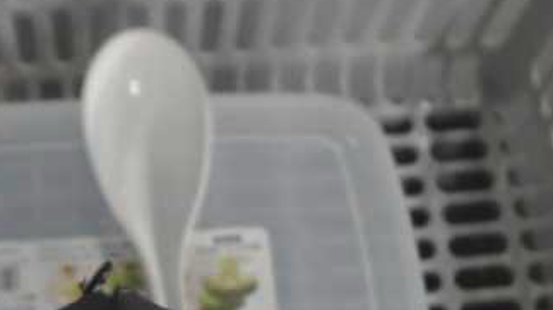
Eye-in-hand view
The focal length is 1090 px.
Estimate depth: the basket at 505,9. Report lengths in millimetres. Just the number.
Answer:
449
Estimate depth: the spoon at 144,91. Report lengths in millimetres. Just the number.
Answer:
357
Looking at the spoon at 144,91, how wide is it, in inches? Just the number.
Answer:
1.4
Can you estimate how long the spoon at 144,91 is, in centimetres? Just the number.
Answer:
8.3
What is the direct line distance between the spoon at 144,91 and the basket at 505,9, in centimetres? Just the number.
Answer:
18.3
